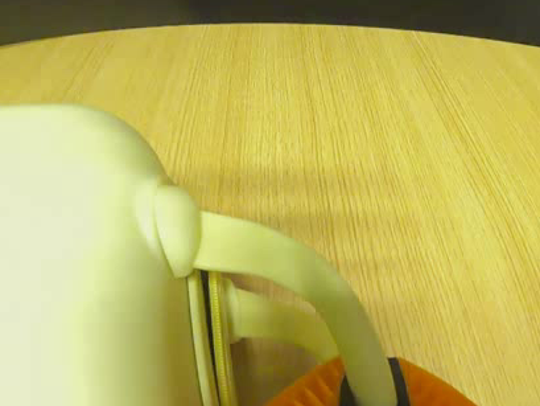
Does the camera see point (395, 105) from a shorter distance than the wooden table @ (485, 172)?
no
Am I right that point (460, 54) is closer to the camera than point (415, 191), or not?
no
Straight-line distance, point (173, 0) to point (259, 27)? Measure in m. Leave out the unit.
0.122
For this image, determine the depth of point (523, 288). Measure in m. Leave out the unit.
0.251
